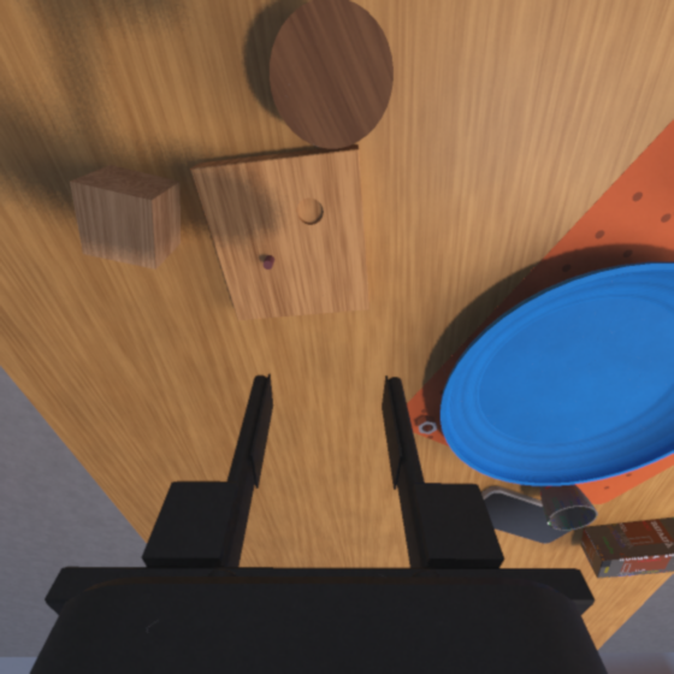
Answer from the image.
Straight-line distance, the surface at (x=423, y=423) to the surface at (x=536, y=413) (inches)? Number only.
4.1
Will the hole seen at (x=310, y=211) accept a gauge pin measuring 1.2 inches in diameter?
no
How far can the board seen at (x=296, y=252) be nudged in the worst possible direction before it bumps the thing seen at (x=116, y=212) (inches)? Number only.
0.6
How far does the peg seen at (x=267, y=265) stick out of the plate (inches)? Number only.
0.4
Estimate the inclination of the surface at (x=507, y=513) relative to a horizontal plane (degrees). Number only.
0
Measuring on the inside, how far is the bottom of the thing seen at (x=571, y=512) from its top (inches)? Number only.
1.4
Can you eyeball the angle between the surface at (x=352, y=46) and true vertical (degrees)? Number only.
90
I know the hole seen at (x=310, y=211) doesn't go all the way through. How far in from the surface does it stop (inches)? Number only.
0.2
